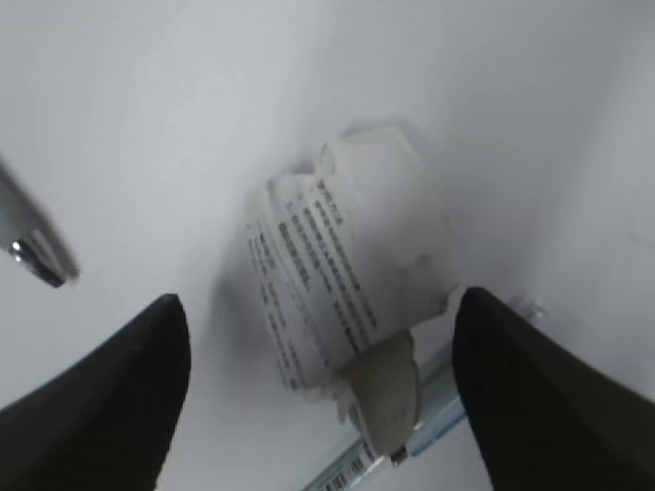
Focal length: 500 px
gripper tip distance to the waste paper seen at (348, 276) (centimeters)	1.5
